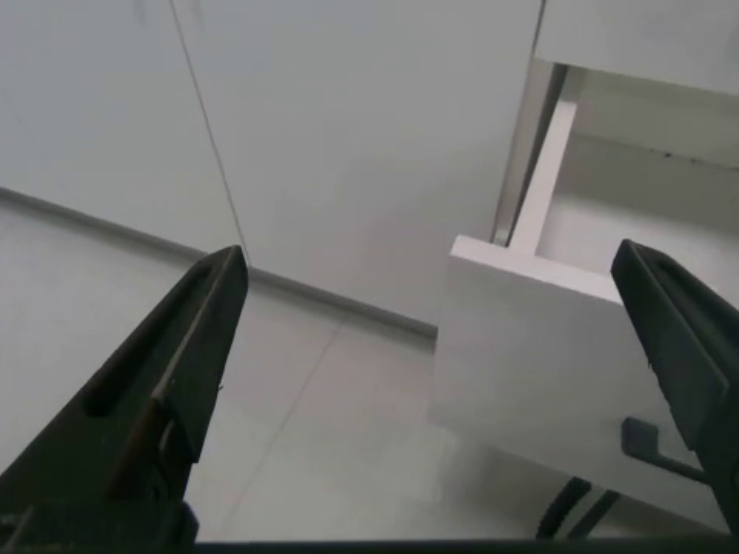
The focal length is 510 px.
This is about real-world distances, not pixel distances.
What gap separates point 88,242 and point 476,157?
83.4 centimetres

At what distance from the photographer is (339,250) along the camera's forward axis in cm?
68.8

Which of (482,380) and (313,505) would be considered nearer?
(482,380)

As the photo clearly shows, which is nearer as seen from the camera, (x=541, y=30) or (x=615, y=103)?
(x=541, y=30)

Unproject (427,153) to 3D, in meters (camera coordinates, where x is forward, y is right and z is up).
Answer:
(0.516, 0.058, 0.128)

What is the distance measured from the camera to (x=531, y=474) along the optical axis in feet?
2.345

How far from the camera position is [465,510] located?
2.259ft

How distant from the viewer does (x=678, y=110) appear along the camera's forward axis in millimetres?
570

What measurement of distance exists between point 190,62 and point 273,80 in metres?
0.106

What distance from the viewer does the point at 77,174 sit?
32.33 inches

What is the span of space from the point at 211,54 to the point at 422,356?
0.542m

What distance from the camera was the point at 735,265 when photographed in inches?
19.29

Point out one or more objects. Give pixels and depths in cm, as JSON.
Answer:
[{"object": "drawer", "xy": [551, 354], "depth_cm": 30.9}]

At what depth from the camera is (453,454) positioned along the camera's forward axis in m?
0.736

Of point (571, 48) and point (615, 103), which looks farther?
point (615, 103)

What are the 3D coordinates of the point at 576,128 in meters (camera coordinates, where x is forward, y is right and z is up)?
(0.640, 0.269, 0.194)

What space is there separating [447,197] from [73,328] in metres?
0.705

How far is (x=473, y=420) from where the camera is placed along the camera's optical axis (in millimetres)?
404
